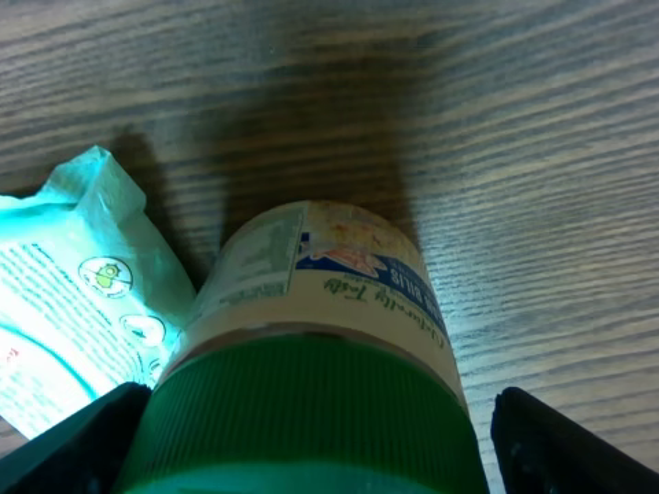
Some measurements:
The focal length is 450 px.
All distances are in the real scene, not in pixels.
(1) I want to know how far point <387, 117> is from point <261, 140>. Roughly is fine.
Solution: 3 centimeters
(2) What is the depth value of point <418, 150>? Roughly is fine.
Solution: 12 centimeters
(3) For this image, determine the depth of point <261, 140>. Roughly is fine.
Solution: 12 centimeters
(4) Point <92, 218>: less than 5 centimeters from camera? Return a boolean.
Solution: false
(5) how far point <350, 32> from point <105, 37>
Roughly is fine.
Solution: 6 centimeters
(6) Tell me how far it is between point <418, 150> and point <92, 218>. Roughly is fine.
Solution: 8 centimeters
